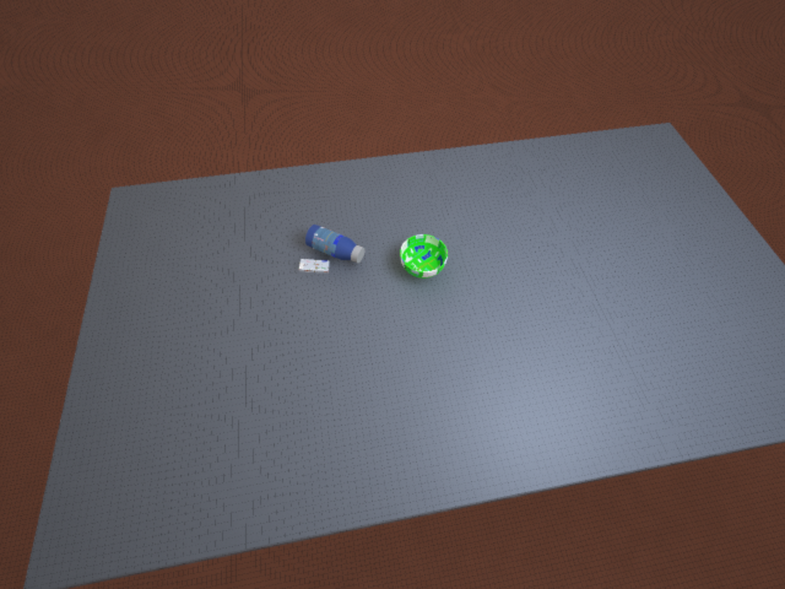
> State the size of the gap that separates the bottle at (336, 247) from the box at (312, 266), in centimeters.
1.0 centimeters
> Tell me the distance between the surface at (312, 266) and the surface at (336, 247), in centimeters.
5.9 centimeters
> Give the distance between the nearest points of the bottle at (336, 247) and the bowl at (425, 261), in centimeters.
6.7 centimeters
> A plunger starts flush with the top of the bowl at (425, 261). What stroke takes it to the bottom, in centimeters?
3.5 centimeters
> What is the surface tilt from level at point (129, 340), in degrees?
0 degrees
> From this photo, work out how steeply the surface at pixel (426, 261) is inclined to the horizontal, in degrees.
0 degrees
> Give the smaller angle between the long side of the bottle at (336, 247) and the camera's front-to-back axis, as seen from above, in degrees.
64 degrees
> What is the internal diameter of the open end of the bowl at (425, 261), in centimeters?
8.2 centimeters
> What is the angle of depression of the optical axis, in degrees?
58 degrees
